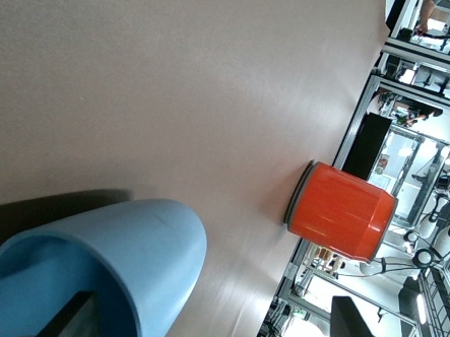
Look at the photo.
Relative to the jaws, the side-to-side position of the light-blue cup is 3.5 centimetres left.
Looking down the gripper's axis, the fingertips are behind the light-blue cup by 0.9 centimetres.
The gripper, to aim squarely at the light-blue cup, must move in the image up.
